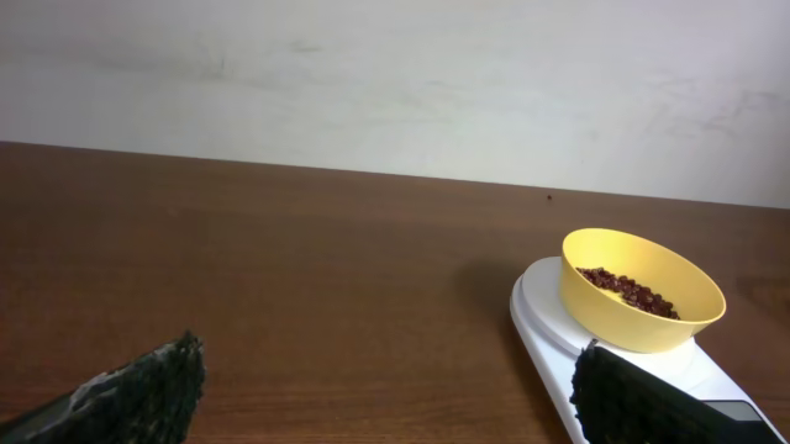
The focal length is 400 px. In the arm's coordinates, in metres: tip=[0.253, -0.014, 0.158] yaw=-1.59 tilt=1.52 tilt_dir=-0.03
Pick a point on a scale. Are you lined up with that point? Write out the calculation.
Scale: pixel (549, 339)
Where the gripper would land if lowered straight down: below the image
Gap right in the image: about 0.143 m
Gap up in the image: about 0.165 m
Image right, in the arm's axes = (cos(yaw), sin(yaw)) = (cos(-1.59), sin(-1.59)) = (-0.019, -1.000)
Image up, in the arm's axes = (-sin(yaw), cos(yaw)) = (1.000, -0.019)
Move = gap right * image right + gap up * image up = 0.143 * (-0.019, -1.000) + 0.165 * (1.000, -0.019) = (0.162, -0.146) m
Target = tip + move = (0.253, -0.014) + (0.162, -0.146) = (0.415, -0.160) m
Length of the move = sqrt(0.162^2 + (-0.146)^2) = 0.218 m
Lined up (within 0.02 m)? 0.218 >= 0.02, so no
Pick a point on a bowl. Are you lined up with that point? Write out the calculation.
Bowl: pixel (641, 296)
Where the gripper would land if lowered straight down: below the image
Gap right in the image: about 0.233 m
Gap up in the image: about 0.206 m
Image right, in the arm's axes = (cos(yaw), sin(yaw)) = (cos(-1.59), sin(-1.59)) = (-0.019, -1.000)
Image up, in the arm's axes = (-sin(yaw), cos(yaw)) = (1.000, -0.019)
Move = gap right * image right + gap up * image up = 0.233 * (-0.019, -1.000) + 0.206 * (1.000, -0.019) = (0.202, -0.237) m
Target = tip + move = (0.253, -0.014) + (0.202, -0.237) = (0.455, -0.251) m
Length of the move = sqrt(0.202^2 + (-0.237)^2) = 0.311 m
Lined up (within 0.02 m)? 0.311 >= 0.02, so no
